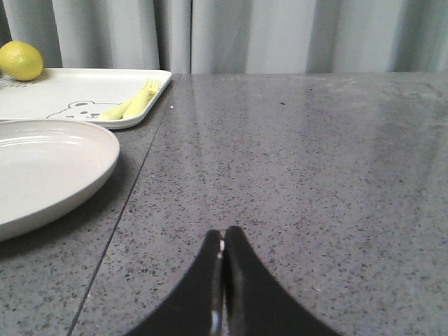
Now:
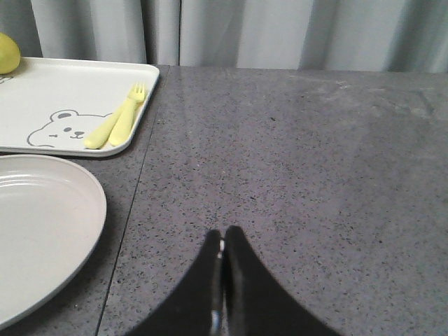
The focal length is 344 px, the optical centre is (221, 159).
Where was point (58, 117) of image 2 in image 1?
[75, 105]
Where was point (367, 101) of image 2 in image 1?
[375, 90]
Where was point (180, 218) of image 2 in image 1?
[193, 167]
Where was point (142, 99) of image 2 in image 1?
[155, 91]
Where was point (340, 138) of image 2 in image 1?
[351, 113]
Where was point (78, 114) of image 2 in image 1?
[95, 103]
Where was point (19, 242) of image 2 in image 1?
[33, 185]
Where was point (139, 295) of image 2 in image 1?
[151, 219]
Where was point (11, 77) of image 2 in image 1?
[33, 82]
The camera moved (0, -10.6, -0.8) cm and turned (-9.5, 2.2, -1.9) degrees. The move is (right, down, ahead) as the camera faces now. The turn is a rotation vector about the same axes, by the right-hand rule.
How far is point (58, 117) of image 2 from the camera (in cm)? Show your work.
Match in image 1: (75, 105)
Lens distortion: small
Corrected for the turn = (75, 105) rotated by (9.5, -2.2, 1.9) degrees = (55, 37)
Parallax in y = 37 - 117 = -80 px
Pixels from centre = 37 - 159 = -122 px
Depth = (focal length · move down - pixels from centre · move ahead) / parallax = (344 · (-10.6) - (-122) · (-0.8)) / (-80) = (-3646.4 - 97.6) / (-80) = -3744 / (-80) = 46.8 cm
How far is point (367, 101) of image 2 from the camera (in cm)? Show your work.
Match in image 1: (375, 90)
Lens distortion: small
Corrected for the turn = (375, 90) rotated by (9.5, -2.2, 1.9) degrees = (369, 35)
Parallax in y = 35 - 101 = -66 px
Pixels from centre = 35 - 159 = -124 px
Depth = (focal length · move down - pixels from centre · move ahead) / parallax = (344 · (-10.6) - (-124) · (-0.8)) / (-66) = (-3646.4 - 99.2) / (-66) = -3745.6 / (-66) = 56.8 cm
